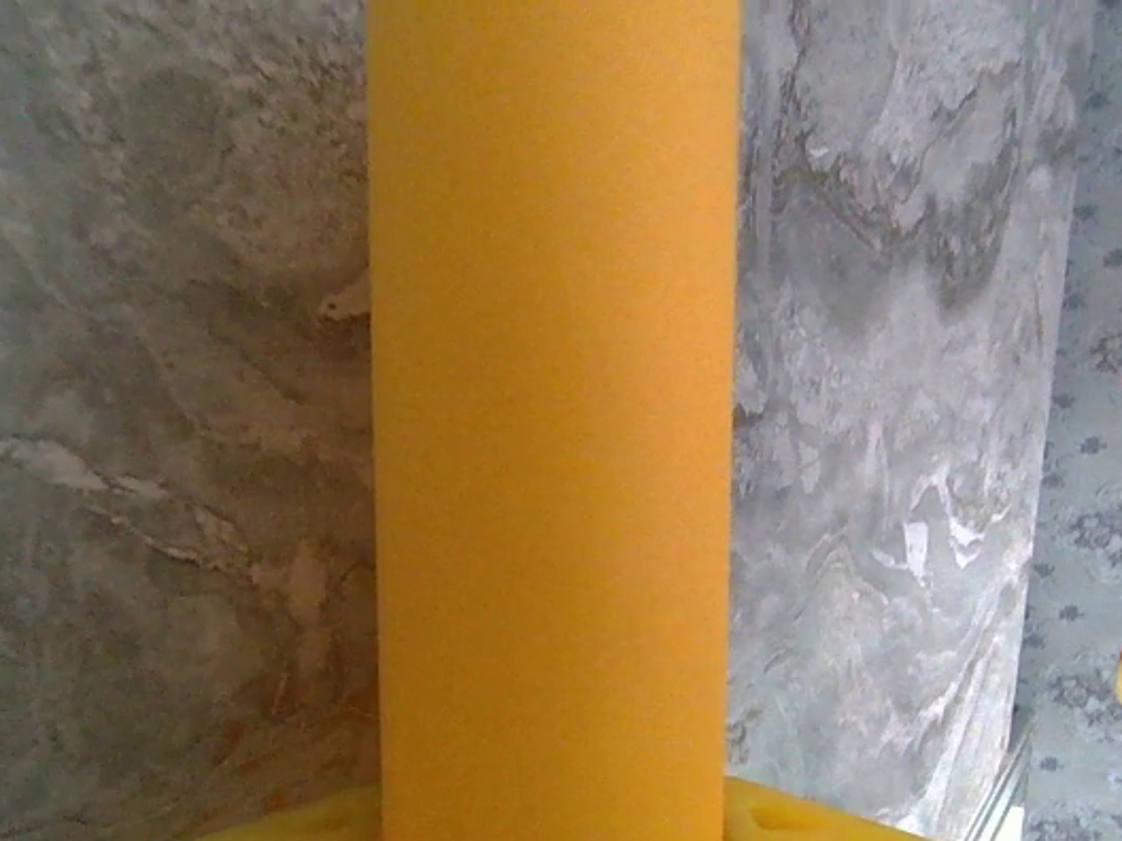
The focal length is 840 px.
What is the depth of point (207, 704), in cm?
9.5
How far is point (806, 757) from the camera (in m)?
0.246
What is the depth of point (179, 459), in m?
0.088
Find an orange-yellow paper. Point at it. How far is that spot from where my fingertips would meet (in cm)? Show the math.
Where the fingertips would meet: at (547, 824), depth ≈ 9.3 cm
Orange-yellow paper: at (555, 136), depth ≈ 5.6 cm
Ahead = object depth - fingertip depth = 5.6 - 9.3 = -3.7 cm
Right of the fingertips ≈ 0.0 cm
Down from the fingertips ≈ -6.0 cm
Total distance = √(ahead² + right² + down²) = √((-3.7)² + 0.0² + (-6.0)²) = 7.0 cm
